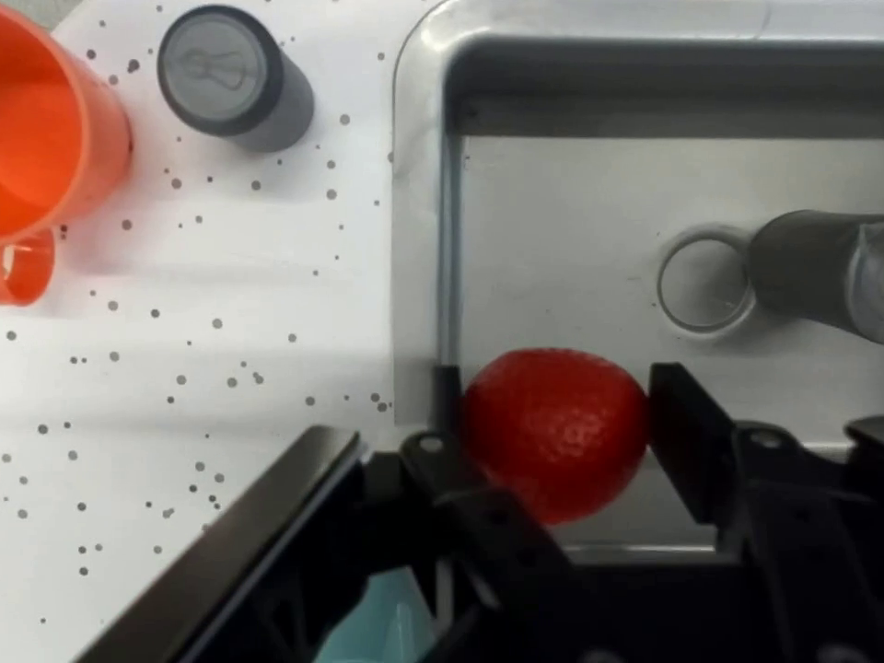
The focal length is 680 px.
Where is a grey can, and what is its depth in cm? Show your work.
Position in the image: (235, 88)
Opposite edges: (185, 122), (278, 46)
Span in pixels = √((278 - 185)² + (122 - 46)²) = 120 px
Real span ≈ 2.6 cm
Distance = focal length · real span / span in pixels = 680 · 2.6 / 120 = 14.7 cm
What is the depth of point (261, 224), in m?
0.21
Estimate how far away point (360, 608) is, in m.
0.18
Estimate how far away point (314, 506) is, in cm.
10.5
